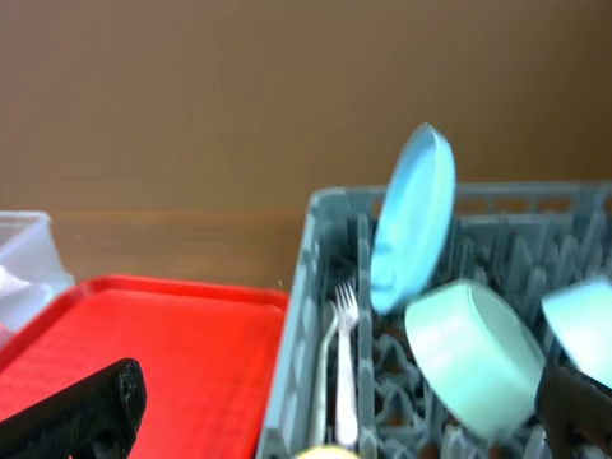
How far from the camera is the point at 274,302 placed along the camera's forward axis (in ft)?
1.59

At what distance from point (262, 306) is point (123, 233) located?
1.036 ft

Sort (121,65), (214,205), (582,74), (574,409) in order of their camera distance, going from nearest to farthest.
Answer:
(574,409), (582,74), (121,65), (214,205)

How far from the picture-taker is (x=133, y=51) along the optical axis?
23.32 inches

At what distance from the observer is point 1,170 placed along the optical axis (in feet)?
2.40

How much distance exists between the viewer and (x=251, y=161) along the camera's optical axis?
651 mm

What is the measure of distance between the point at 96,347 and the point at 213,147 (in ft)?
1.07

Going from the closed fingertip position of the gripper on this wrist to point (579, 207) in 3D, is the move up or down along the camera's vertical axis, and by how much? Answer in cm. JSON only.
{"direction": "up", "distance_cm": 6.2}

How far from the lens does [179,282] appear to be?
52.1 centimetres

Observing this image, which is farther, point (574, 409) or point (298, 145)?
point (298, 145)

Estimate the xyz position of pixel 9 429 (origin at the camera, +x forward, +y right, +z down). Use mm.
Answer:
(66, -44, 30)

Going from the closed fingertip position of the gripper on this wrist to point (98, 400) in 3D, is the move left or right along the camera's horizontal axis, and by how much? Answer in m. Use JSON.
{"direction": "left", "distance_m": 0.047}

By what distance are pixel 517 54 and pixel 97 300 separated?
617 millimetres

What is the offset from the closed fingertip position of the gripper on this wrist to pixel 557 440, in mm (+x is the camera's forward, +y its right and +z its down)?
(-12, 45, 10)

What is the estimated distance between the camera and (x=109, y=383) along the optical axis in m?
0.08

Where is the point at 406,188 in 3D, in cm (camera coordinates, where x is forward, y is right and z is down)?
(46.4, 11.5, -4.7)

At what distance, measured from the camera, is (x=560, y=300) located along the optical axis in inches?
11.76

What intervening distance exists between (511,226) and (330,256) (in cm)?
22.0

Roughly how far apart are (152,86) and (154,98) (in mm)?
18

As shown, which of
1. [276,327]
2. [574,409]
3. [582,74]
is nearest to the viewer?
[574,409]

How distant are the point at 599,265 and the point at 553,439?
460 mm

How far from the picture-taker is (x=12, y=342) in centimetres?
45.7

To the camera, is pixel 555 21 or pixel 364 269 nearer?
pixel 364 269

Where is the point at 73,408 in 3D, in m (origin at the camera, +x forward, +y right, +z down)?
(0.074, -0.039, 0.030)

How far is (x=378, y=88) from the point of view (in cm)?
56.5

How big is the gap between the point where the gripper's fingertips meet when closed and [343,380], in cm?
26.7

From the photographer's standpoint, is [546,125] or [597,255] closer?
[597,255]
